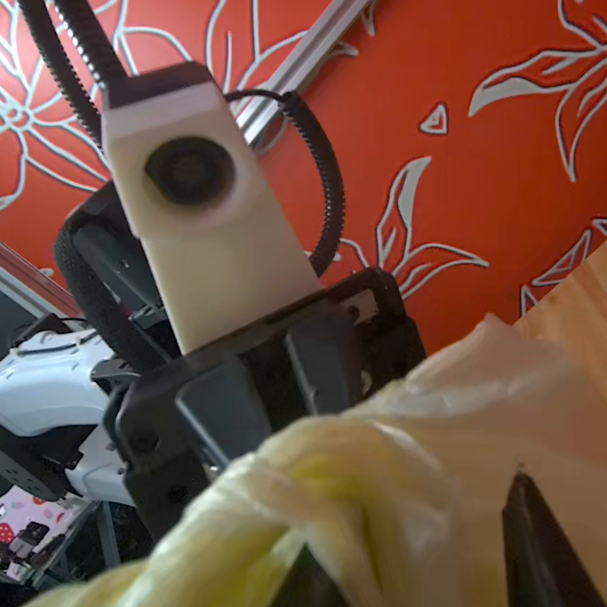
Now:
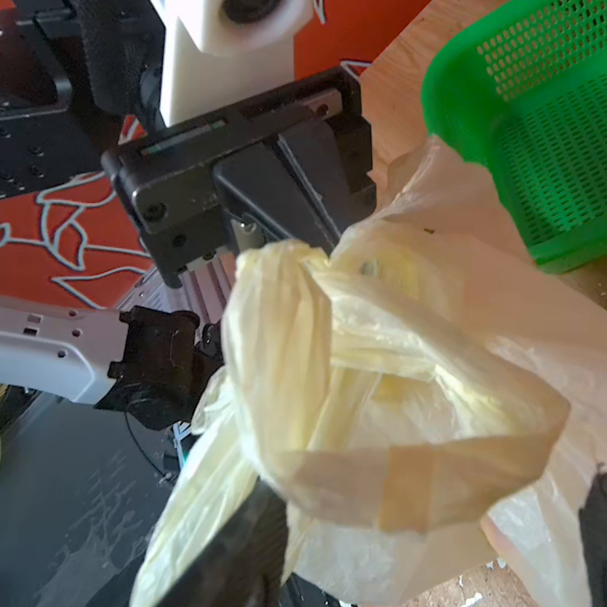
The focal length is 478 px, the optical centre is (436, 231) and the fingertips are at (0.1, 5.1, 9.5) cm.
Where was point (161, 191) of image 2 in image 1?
[141, 418]
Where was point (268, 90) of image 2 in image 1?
[305, 296]
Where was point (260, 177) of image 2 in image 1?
[225, 400]
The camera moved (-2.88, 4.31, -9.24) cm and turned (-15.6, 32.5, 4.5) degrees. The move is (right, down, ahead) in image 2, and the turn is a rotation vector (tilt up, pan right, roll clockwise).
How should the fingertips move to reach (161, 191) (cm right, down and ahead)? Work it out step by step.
Match in image 1: (141, 418)
Lens distortion: small
Without the rotation = (141, 418) rotated by (15.6, -32.5, -4.5) degrees = (-414, 419)
Disparity in x = -414 - 161 = -575 px
Pixels from centre = -414 - 436 = -850 px
Depth = (focal length * move right - pixels from centre * move ahead) / disparity = (478 * (-2.88) - (-850) * (-9.24)) / (-575) = (-1376.64 - 7854) / (-575) = -9230.64 / (-575) = 16.1 cm
Right of the camera ~ -9.3 cm
Down from the camera ~ -1.2 cm
From the fingertips = (right, down, depth) - fingertips = (-9.3, -1.2, 16.1) - (0.1, 5.1, 9.5) = (-9.4, -6.3, 6.6) cm
Would the fingertips close on that exact spot? no
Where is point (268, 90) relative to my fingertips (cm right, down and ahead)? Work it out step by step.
Match in image 1: (305, 296)
Lens distortion: small
Without the rotation = (305, 296) rotated by (15.6, -32.5, -4.5) degrees = (-88, 189)
Disparity in x = -88 - 268 = -356 px
Pixels from centre = -88 - 436 = -524 px
Depth = (focal length * move right - pixels from centre * move ahead) / disparity = (478 * (-2.88) - (-524) * (-9.24)) / (-356) = (-1376.64 - 4841.76) / (-356) = -6218.4 / (-356) = 17.5 cm
Right of the camera ~ -6.1 cm
Down from the camera ~ -4.8 cm
From the fingertips = (right, down, depth) - fingertips = (-6.1, -4.8, 17.5) - (0.1, 5.1, 9.5) = (-6.2, -9.9, 8.0) cm
Would the fingertips close on that exact spot? no
